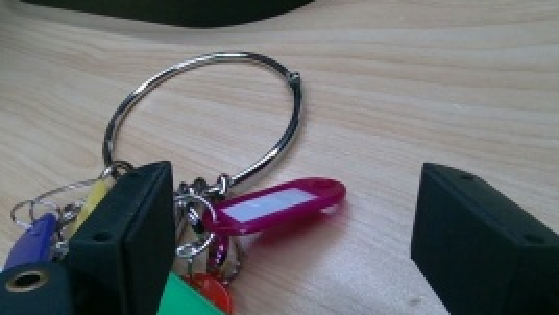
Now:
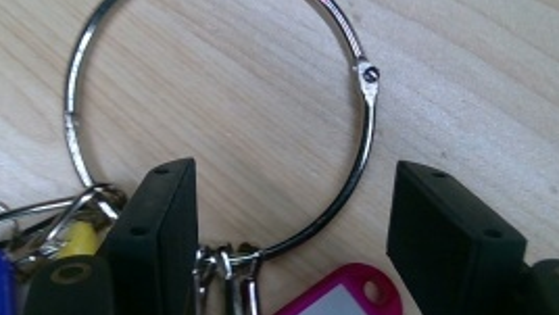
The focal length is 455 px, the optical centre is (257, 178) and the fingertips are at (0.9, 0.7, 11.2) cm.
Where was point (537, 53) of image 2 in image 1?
[409, 48]
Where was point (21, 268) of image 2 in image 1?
[61, 224]
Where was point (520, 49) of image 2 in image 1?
[397, 49]
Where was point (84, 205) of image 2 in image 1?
[107, 173]
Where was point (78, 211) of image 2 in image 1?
[102, 178]
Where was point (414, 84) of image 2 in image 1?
[328, 81]
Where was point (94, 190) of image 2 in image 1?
[113, 164]
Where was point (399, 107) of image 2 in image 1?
[320, 93]
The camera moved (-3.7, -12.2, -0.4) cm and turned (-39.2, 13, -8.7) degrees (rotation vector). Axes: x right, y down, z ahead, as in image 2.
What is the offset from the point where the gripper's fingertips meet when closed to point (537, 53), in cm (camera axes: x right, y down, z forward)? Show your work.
In image 1: (409, 48)
Lens distortion: small
Corrected for the turn = (409, 48) rotated by (39.2, -13, 8.7) degrees = (412, -396)
Parallax in y = -396 - 53 = -449 px
Pixels from centre = -396 - 178 = -574 px
Depth = (focal length × move down - pixels from centre × move ahead) / parallax = (455 × (-12.2) - (-574) × (-0.4)) / (-449) = (-5551 - 229.6) / (-449) = -5780.6 / (-449) = 12.9 cm
Right of the camera = (x - centre x) × depth / focal length = (537 - 257) × 12.9 / 455 = 7.9 cm
Down from the camera = (y - centre y) × depth / focal length = (53 - 178) × 12.9 / 455 = -3.5 cm
Offset = (right, down, depth) - fingertips = (7.9, -3.5, 12.9) - (0.9, 0.7, 11.2) = (7.0, -4.2, 1.7) cm
If I closed now, would that point be between the fingertips? no
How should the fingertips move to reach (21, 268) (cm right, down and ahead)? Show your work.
In image 1: (61, 224)
Lens distortion: small
Corrected for the turn = (61, 224) rotated by (39.2, -13, 8.7) degrees = (-128, -205)
Parallax in y = -205 - 268 = -473 px
Pixels from centre = -205 - 178 = -383 px
Depth = (focal length × move down - pixels from centre × move ahead) / parallax = (455 × (-12.2) - (-383) × (-0.4)) / (-473) = (-5551 - 153.2) / (-473) = -5704.2 / (-473) = 12.1 cm
Right of the camera = (x - centre x) × depth / focal length = (21 - 257) × 12.1 / 455 = -6.3 cm
Down from the camera = (y - centre y) × depth / focal length = (268 - 178) × 12.1 / 455 = 2.4 cm
Offset = (right, down, depth) - fingertips = (-6.3, 2.4, 12.1) - (0.9, 0.7, 11.2) = (-7.2, 1.7, 0.9) cm
If I closed now, would that point be between the fingertips? no
